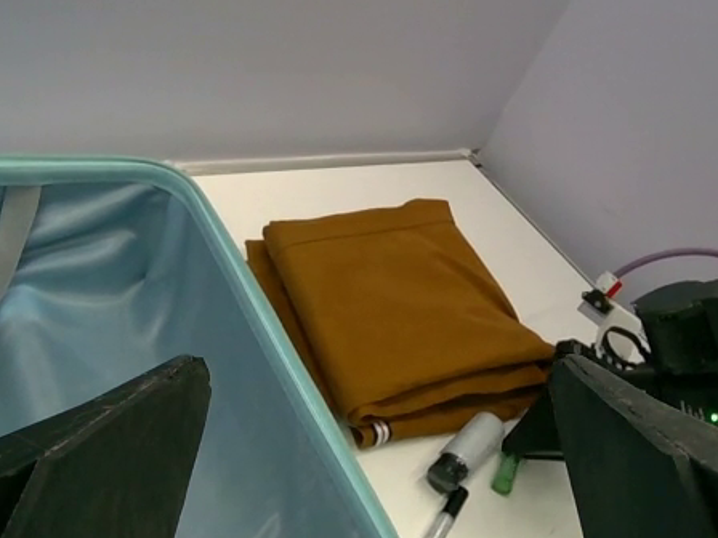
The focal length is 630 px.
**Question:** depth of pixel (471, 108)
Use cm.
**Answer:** 98.7 centimetres or so.

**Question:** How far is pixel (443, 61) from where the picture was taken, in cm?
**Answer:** Estimated at 87.4 centimetres.

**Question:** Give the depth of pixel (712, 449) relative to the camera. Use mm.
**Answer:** Maybe 80 millimetres.

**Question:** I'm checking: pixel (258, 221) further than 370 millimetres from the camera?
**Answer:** yes

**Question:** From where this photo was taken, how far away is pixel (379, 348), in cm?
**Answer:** Pixel (379, 348) sits about 56.3 centimetres away.

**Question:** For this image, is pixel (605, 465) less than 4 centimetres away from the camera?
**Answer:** no

